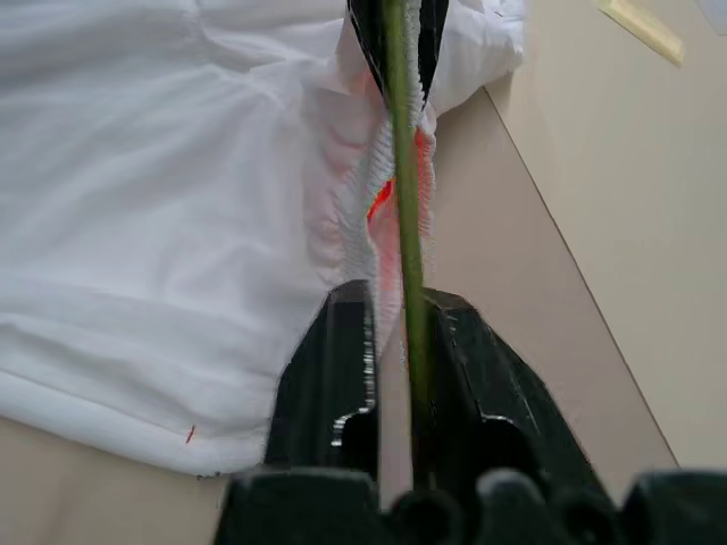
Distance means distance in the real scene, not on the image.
- Let me check the distance from the spot at (347, 340) to the spot at (245, 107).
- ~203 mm
- Range to the spot at (347, 340)?
- ~69 mm
- Please report the distance between the lens and the spot at (186, 179).
- ~218 mm
- The spot at (178, 257) and the spot at (245, 107): how much farther off is the second one?
- ~37 mm
